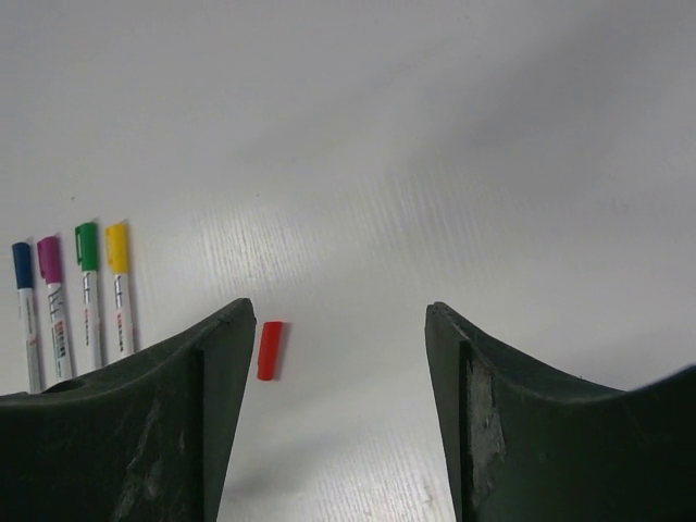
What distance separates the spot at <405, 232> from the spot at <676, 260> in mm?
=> 153mm
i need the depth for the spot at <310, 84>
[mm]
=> 308mm
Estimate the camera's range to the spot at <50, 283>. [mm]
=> 363mm
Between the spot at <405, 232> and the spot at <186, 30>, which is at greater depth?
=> the spot at <186, 30>
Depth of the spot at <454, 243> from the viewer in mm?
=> 269mm
